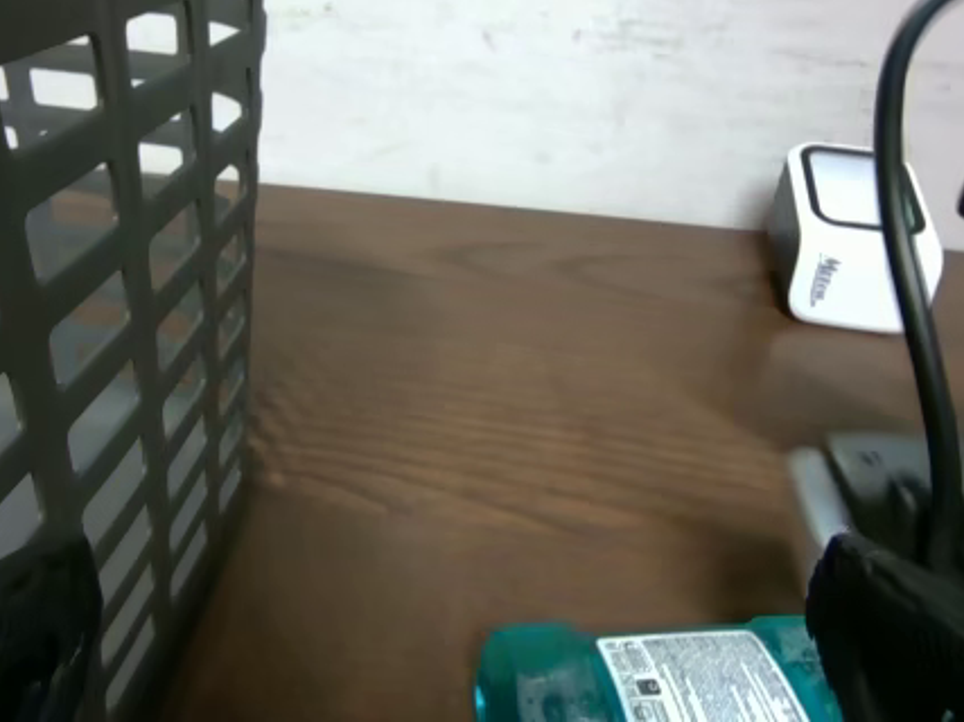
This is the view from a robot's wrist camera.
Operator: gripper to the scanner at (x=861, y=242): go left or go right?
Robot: right
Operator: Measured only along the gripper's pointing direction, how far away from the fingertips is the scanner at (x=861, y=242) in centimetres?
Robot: 34.9 cm
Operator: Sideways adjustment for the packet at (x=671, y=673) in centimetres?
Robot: 6.9 cm to the right
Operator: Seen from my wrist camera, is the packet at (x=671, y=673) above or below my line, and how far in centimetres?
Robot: 12.5 cm down
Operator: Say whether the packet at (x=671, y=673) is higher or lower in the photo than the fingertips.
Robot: lower
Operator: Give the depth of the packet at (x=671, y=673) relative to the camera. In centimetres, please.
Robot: 22.4 cm
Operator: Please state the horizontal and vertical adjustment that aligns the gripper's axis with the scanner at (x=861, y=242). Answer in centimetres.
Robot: 25.1 cm to the right, then 8.2 cm down
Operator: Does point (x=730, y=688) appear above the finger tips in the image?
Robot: no
